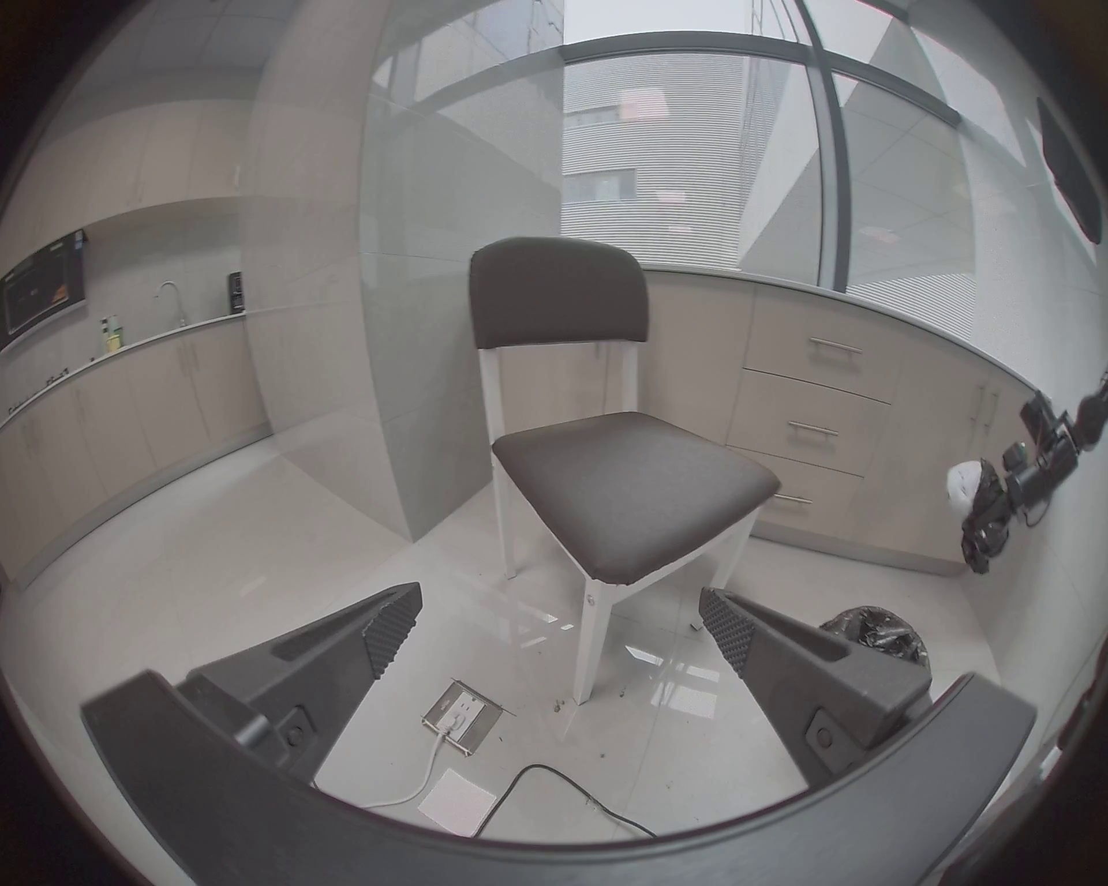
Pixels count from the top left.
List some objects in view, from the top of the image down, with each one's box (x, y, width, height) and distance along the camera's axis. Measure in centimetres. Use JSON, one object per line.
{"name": "brown padded chair", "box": [469, 238, 311, 466], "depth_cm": 37.0}
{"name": "beige drawer cabinet", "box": [736, 450, 126, 86], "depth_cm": 71.9}

